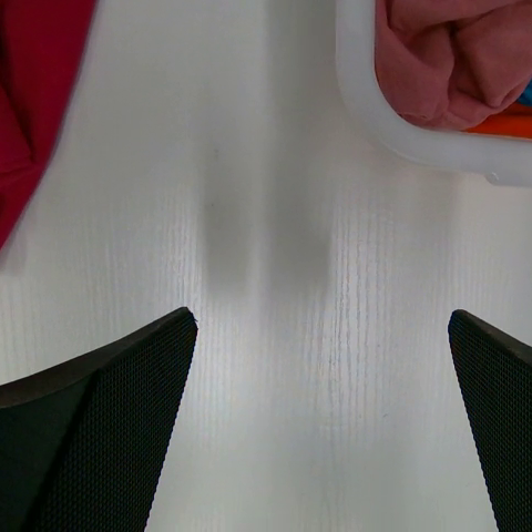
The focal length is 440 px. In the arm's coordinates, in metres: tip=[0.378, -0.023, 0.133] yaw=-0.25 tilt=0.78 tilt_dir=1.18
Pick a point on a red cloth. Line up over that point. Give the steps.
Red cloth: pixel (27, 41)
Where the gripper would land: (296, 274)
Offset right in the image ≈ -0.134 m
Offset up in the image ≈ 0.120 m
Image right, in the arm's axes = (cos(yaw), sin(yaw)) = (cos(-0.25), sin(-0.25)) = (0.969, -0.247)
Image up, in the arm's axes = (-sin(yaw), cos(yaw)) = (0.247, 0.969)
Move = offset right · image right + offset up · image up = -0.134 · (0.969, -0.247) + 0.120 · (0.247, 0.969) = (-0.100, 0.149) m
Target = tip + move = (0.378, -0.023) + (-0.100, 0.149) = (0.278, 0.126) m
Distance to move = √((-0.100)² + 0.149²) = 0.179 m
Lined up already (within 0.02 m)? 0.179 ≥ 0.02, so no
